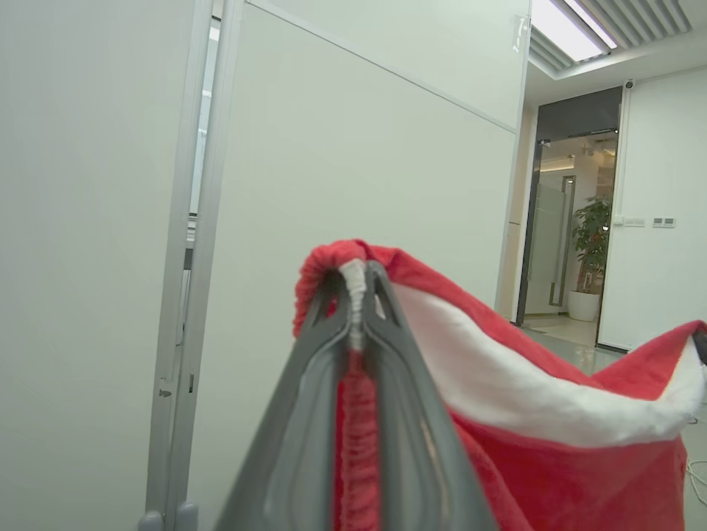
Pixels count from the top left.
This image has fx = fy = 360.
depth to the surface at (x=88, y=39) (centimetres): 54.5
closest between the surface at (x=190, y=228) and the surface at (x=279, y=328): surface at (x=190, y=228)
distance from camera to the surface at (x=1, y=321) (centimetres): 51.8
